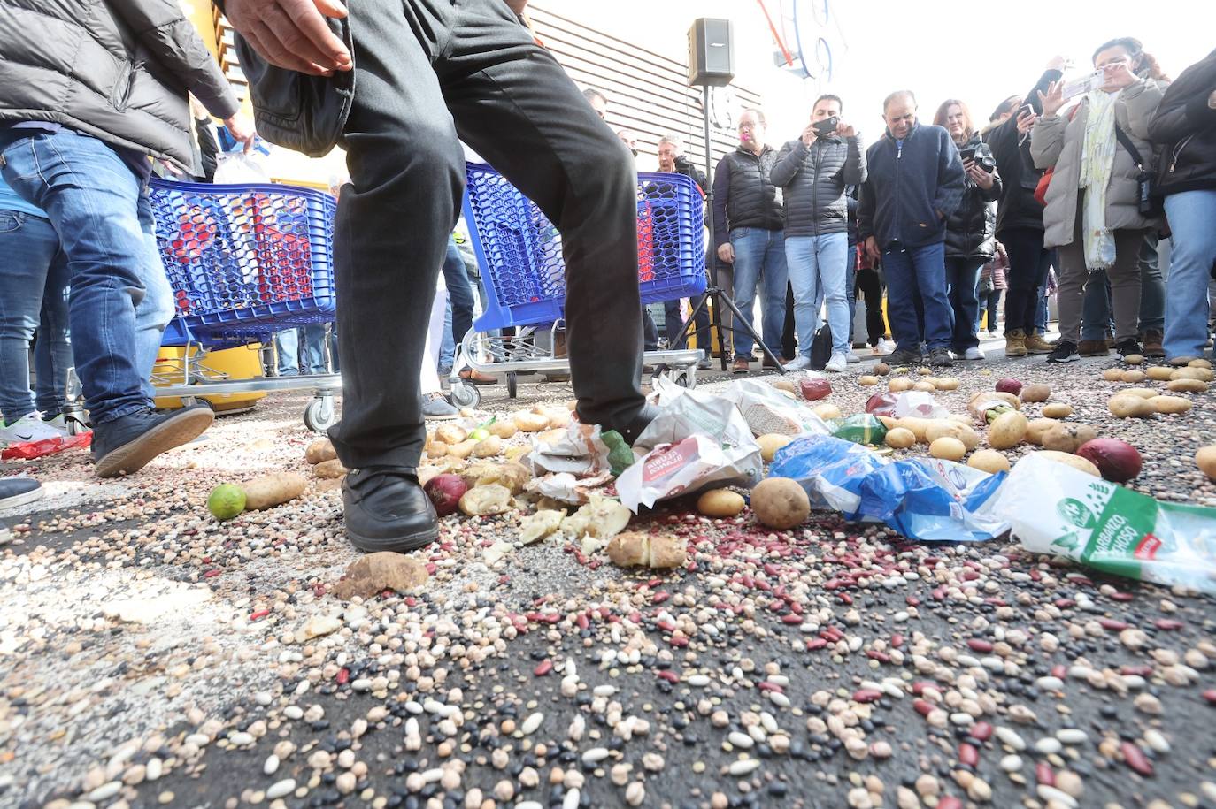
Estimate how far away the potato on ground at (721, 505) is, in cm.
119.6
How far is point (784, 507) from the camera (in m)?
1.097
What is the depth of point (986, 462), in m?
1.309
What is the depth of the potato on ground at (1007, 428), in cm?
158.8
